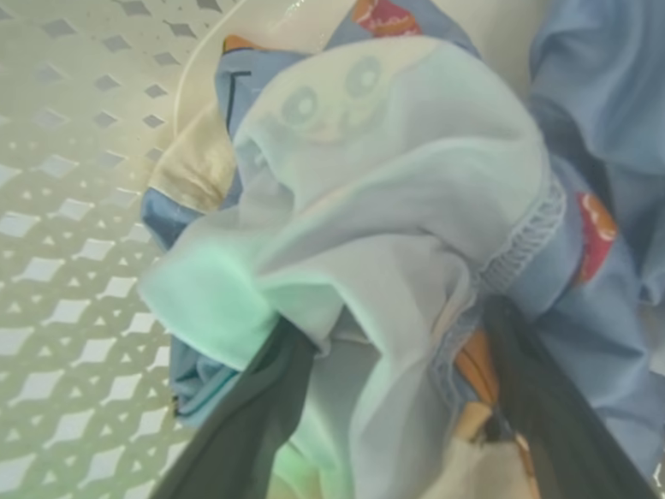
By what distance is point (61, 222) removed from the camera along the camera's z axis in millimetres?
146

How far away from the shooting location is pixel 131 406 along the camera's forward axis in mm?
152

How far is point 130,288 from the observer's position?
0.165m

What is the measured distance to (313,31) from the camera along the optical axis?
0.140 meters

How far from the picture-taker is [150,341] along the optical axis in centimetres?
16.6

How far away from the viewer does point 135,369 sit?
0.158m

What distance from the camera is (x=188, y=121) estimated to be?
0.160 m

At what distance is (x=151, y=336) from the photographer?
0.548 feet
